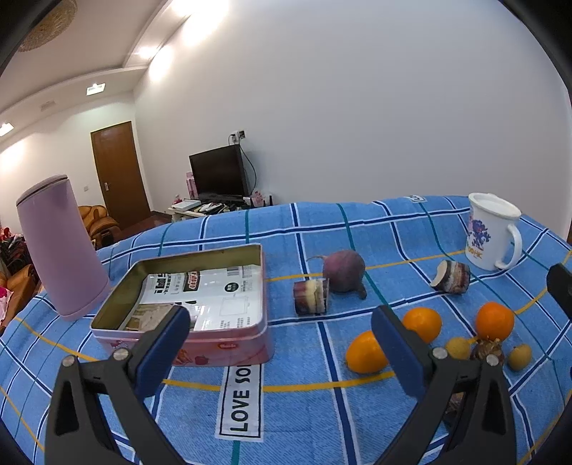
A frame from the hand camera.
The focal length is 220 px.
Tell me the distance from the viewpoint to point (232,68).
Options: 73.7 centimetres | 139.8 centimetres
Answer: 139.8 centimetres
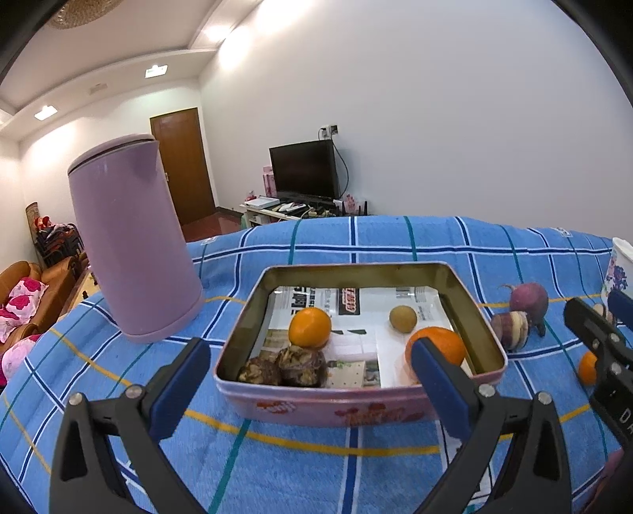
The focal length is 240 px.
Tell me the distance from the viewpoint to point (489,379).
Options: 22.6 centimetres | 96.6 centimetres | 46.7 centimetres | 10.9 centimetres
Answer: 10.9 centimetres
